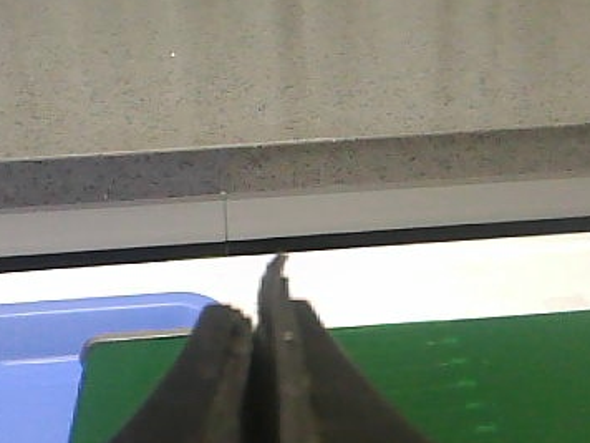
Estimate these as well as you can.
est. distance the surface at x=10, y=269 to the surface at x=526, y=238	39.3cm.
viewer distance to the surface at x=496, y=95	62.6cm.
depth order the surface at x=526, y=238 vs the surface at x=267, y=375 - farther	The surface at x=526, y=238.
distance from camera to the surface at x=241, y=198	59.5cm.
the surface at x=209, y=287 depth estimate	58.5cm.
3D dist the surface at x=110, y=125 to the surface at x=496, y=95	29.5cm.
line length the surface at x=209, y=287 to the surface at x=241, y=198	6.9cm.
